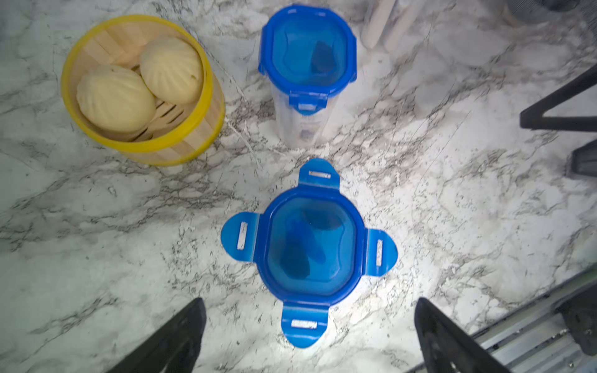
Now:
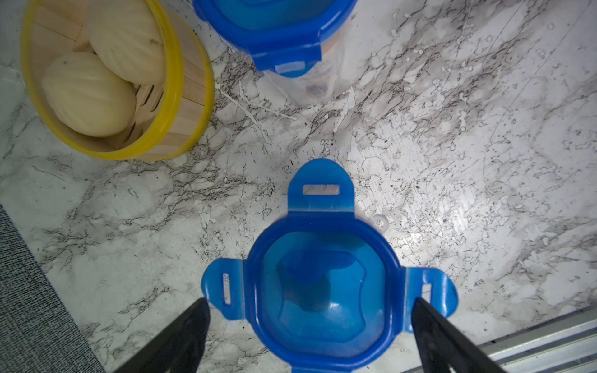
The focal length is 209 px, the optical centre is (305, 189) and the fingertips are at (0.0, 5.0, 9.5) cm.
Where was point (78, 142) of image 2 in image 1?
[91, 129]
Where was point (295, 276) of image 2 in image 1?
[296, 228]
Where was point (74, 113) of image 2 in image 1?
[101, 106]
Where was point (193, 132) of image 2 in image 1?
[197, 148]
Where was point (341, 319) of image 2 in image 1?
[324, 265]
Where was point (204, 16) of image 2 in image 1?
[264, 69]
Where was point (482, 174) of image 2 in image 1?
[411, 216]
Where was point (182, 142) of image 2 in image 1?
[186, 153]
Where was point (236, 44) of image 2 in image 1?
[279, 87]
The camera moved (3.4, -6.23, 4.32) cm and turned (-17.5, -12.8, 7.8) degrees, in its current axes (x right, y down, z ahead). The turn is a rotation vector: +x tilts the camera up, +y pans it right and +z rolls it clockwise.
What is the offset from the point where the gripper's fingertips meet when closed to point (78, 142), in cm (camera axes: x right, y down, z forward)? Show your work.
In image 1: (91, 129)
Lens distortion: small
Without the rotation = (91, 129) rotated by (17.5, 12.8, -7.8) degrees = (144, 97)
Disparity in x = 144 − 78 = 66 px
Pixels from centre = 144 − 305 = -161 px
Depth = (focal length × move right − pixels from centre × move ahead) ÷ disparity = (209 × 3.4 − (-161) × 4.32) ÷ 66 = (710.6 − (-695.52)) ÷ 66 = 1406.12 ÷ 66 = 21.3 cm
Right of the camera ≈ -23.2 cm
Down from the camera ≈ -4.6 cm
From the fingertips = (right, down, depth) − fingertips = (-23.2, -4.6, 21.3) − (0.0, 5.0, 9.5) = (-23.2, -9.6, 11.8) cm
Between the fingers? no
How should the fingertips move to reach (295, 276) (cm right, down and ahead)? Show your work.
In image 1: (296, 228)
Lens distortion: small
Without the rotation = (296, 228) rotated by (17.5, 12.8, -7.8) degrees = (344, 161)
Disparity in y = 161 − 276 = -115 px
Pixels from centre = 161 − 189 = -28 px
Depth = (focal length × move down − pixels from centre × move ahead) ÷ disparity = (209 × (-6.23) − (-28) × 4.32) ÷ (-115) = (-1302.07 − (-120.96)) ÷ (-115) = -1181.11 ÷ (-115) = 10.3 cm
Right of the camera ≈ -0.5 cm
Down from the camera ≈ 4.0 cm
From the fingertips = (right, down, depth) − fingertips = (-0.5, 4.0, 10.3) − (0.0, 5.0, 9.5) = (-0.5, -1.0, 0.8) cm
Between the fingers? maybe
